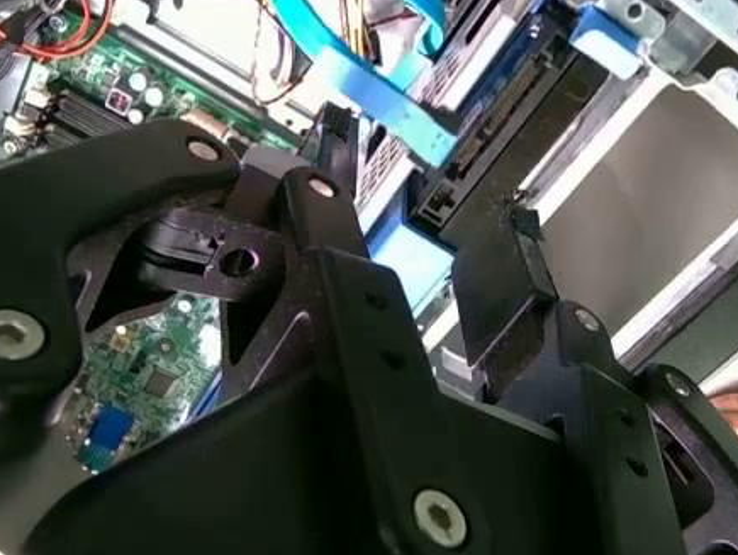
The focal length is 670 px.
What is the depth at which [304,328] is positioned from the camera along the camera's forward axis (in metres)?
0.09

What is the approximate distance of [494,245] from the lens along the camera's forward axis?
0.475 feet

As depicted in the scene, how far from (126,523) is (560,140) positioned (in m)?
0.15

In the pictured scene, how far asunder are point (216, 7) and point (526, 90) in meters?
0.19

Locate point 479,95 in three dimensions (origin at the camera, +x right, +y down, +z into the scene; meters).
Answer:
(0.030, -0.049, 0.178)

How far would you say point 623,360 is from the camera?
199 mm

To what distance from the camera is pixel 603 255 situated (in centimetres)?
26.3

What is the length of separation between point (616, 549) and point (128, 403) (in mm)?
415

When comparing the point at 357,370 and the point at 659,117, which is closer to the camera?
the point at 357,370

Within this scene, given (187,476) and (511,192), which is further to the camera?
(511,192)

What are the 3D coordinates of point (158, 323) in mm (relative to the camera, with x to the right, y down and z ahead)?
(-125, 27, 403)

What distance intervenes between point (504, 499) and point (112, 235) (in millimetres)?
58

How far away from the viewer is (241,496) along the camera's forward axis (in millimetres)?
66

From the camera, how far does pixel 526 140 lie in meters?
0.18

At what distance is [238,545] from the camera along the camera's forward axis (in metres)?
0.06

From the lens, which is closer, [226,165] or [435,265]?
[226,165]

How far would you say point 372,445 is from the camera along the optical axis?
0.07 meters
